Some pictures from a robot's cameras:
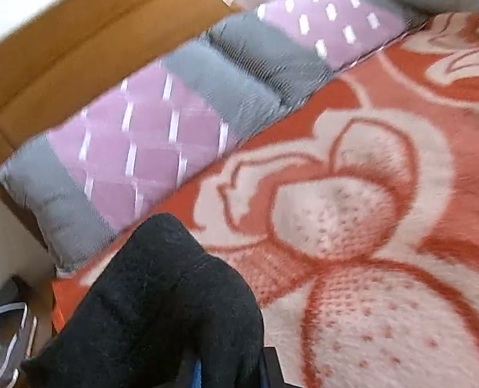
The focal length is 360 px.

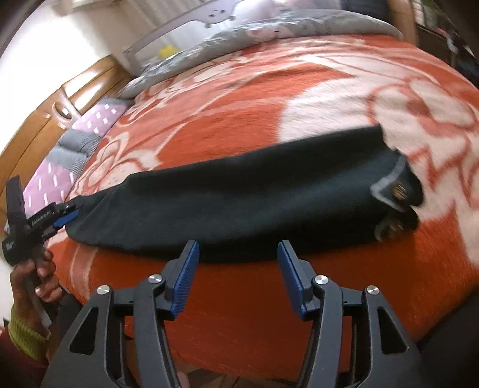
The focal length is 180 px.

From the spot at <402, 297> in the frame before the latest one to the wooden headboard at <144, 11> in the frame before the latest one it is 89.4 cm.
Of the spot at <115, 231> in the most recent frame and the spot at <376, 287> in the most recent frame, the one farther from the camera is the spot at <115, 231> in the most recent frame.
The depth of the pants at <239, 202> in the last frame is 18.3 cm.
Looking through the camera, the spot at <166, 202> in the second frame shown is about 23.3 cm away.
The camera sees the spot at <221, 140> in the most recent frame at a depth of 30.0 cm.
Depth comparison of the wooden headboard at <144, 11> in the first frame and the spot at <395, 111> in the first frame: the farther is the wooden headboard at <144, 11> in the first frame.
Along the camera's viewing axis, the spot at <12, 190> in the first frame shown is 72.3 cm out.
